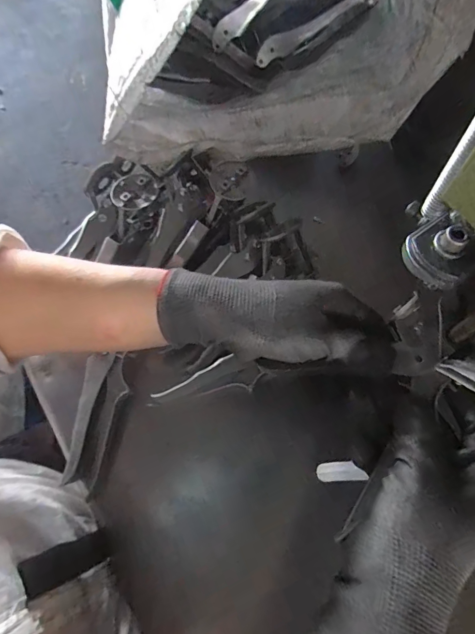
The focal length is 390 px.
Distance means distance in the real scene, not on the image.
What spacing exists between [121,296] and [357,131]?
318 mm

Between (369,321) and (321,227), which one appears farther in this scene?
(321,227)

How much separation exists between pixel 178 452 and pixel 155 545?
0.248 ft

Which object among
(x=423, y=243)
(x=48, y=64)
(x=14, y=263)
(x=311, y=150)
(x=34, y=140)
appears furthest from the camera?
(x=48, y=64)

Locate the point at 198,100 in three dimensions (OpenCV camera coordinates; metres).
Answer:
(-0.047, -0.261, 0.464)

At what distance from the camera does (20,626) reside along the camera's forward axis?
17.2 centimetres

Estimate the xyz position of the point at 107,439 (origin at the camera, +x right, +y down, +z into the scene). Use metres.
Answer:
(-0.113, 0.105, 0.337)

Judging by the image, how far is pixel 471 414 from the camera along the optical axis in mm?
244

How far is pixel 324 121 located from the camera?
41.5cm

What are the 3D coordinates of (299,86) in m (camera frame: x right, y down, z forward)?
(0.071, -0.262, 0.439)

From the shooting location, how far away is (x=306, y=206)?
420mm

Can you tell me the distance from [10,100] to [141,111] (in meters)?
0.242

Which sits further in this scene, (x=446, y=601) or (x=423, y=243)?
(x=446, y=601)

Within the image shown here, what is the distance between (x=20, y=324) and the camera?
0.234 m

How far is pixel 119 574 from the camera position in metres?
0.317

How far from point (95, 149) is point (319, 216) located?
29.4cm

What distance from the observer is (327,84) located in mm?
428

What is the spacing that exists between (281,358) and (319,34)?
0.400 meters

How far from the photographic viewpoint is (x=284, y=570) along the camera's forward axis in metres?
0.338

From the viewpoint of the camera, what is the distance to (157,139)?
43.4 cm

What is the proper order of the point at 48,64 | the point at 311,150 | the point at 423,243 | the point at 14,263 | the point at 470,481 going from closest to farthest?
the point at 423,243 → the point at 470,481 → the point at 14,263 → the point at 311,150 → the point at 48,64

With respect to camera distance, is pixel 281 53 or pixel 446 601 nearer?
pixel 446 601

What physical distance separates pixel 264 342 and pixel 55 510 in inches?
8.82
